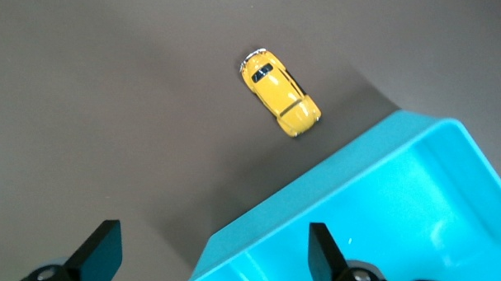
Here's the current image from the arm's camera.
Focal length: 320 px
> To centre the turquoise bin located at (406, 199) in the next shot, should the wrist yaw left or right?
Right.
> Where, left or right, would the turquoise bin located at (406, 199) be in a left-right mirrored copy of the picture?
Left.
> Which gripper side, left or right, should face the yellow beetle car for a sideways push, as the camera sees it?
Right.
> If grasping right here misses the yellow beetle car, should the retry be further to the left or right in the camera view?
Right.
